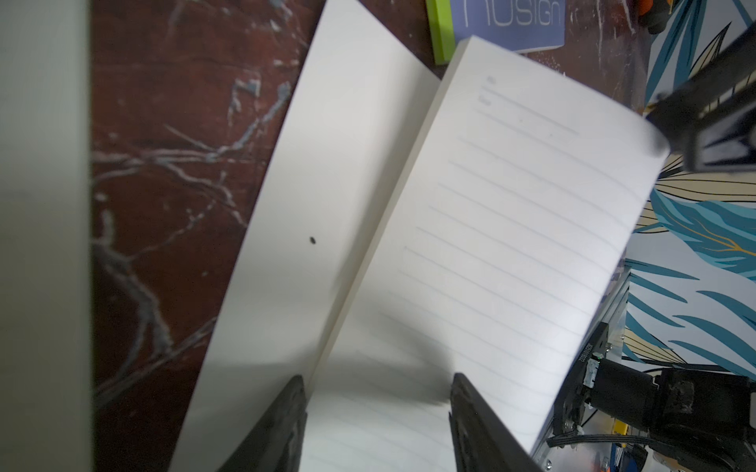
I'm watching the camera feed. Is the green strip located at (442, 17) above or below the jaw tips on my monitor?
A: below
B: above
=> B
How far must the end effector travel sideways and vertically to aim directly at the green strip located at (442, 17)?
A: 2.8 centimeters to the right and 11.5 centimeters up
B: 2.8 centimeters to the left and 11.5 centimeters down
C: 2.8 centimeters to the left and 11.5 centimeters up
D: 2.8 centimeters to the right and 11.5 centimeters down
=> A
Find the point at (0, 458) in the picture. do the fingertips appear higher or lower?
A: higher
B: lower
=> A
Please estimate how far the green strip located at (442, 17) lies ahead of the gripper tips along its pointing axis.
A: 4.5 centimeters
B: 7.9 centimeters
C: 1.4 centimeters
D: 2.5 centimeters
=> B
